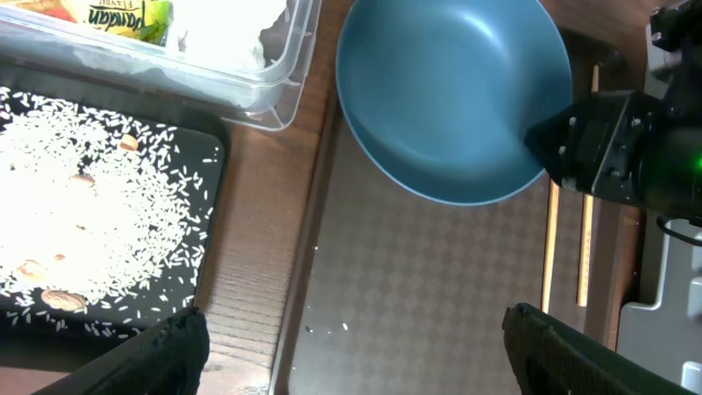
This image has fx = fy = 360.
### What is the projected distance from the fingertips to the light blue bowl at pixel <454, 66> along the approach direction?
Around 28.0 cm to go.

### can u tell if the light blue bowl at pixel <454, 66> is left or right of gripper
Right, no doubt.

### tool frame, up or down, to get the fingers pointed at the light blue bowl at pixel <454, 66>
The gripper should go up.

